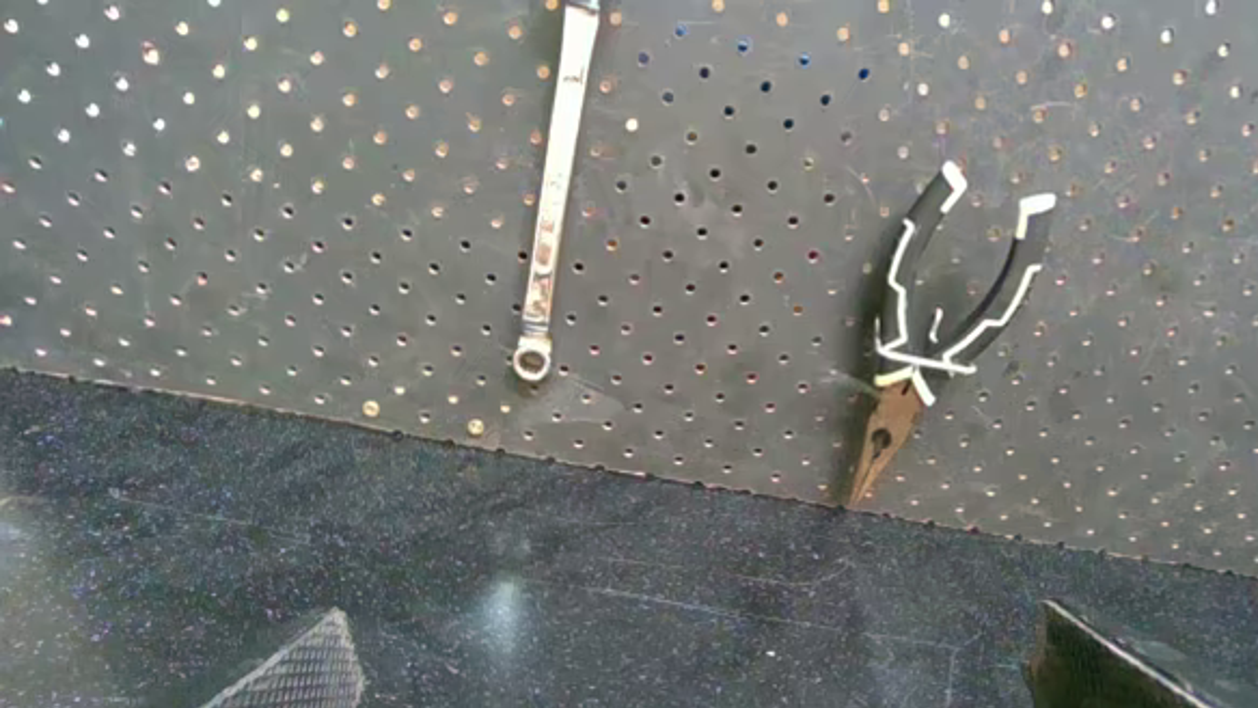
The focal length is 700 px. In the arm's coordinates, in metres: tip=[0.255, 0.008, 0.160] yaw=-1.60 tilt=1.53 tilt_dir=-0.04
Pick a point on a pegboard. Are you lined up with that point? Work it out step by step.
Pegboard: at (1209, 260)
Spot straight below the gripper: below the image
Offset right in the image ≈ 0.230 m
Offset up in the image ≈ 0.257 m
Image right, in the arm's axes = (cos(yaw), sin(yaw)) = (cos(-1.60), sin(-1.60)) = (-0.029, -1.000)
Image up, in the arm's axes = (-sin(yaw), cos(yaw)) = (1.000, -0.029)
Move = offset right · image right + offset up · image up = 0.230 · (-0.029, -1.000) + 0.257 · (1.000, -0.029) = (0.250, -0.237) m
Goal = tip + move = (0.255, 0.008) + (0.250, -0.237) = (0.505, -0.229) m
Length of the move = √(0.250² + (-0.237)²) = 0.344 m
Lined up (within 0.02 m)? 0.344 ≥ 0.02, so no
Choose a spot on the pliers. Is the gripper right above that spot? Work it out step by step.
Pliers: at (939, 324)
Spot straight below the gripper: below the image
Offset right in the image ≈ 0.119 m
Offset up in the image ≈ 0.246 m
Image right, in the arm's axes = (cos(yaw), sin(yaw)) = (cos(-1.60), sin(-1.60)) = (-0.029, -1.000)
Image up, in the arm's axes = (-sin(yaw), cos(yaw)) = (1.000, -0.029)
Move = offset right · image right + offset up · image up = 0.119 · (-0.029, -1.000) + 0.246 · (1.000, -0.029) = (0.243, -0.126) m
Goal = tip + move = (0.255, 0.008) + (0.243, -0.126) = (0.498, -0.118) m
Length of the move = √(0.243² + (-0.126)²) = 0.274 m
Lined up (within 0.02 m)? 0.274 ≥ 0.02, so no
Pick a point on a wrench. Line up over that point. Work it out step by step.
Wrench: at (551, 197)
Spot straight below the gripper: below the image
Offset right in the image ≈ -0.068 m
Offset up in the image ≈ 0.231 m
Image right, in the arm's axes = (cos(yaw), sin(yaw)) = (cos(-1.60), sin(-1.60)) = (-0.029, -1.000)
Image up, in the arm's axes = (-sin(yaw), cos(yaw)) = (1.000, -0.029)
Move = offset right · image right + offset up · image up = -0.068 · (-0.029, -1.000) + 0.231 · (1.000, -0.029) = (0.233, 0.061) m
Goal = tip + move = (0.255, 0.008) + (0.233, 0.061) = (0.488, 0.069) m
Length of the move = √(0.233² + 0.061²) = 0.241 m
Already lined up (within 0.02 m)? 0.241 ≥ 0.02, so no
